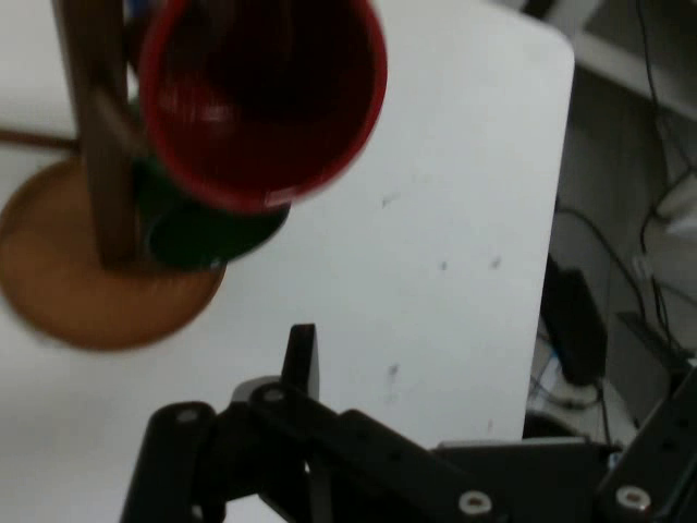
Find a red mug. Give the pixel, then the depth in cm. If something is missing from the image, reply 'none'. (261, 98), 31.8 centimeters
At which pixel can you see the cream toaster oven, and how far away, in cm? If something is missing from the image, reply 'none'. none
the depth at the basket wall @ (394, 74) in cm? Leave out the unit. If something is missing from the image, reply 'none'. none
